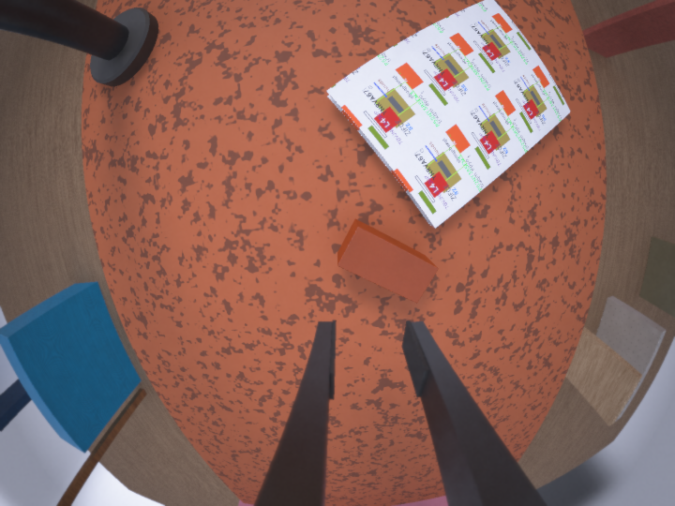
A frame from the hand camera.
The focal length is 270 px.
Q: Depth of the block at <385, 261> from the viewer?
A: Roughly 18.4 cm from the viewpoint.
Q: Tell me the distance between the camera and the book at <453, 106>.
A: Around 17.0 cm.
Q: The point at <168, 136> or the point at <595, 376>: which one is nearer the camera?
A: The point at <168, 136> is closer to the camera.
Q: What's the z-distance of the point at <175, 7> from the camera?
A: Maybe 14.9 cm.
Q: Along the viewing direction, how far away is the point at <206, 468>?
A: I'd estimate 164.0 cm.
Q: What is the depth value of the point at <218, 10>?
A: I'd estimate 15.5 cm.
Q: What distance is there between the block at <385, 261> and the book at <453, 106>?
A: ~13.2 cm
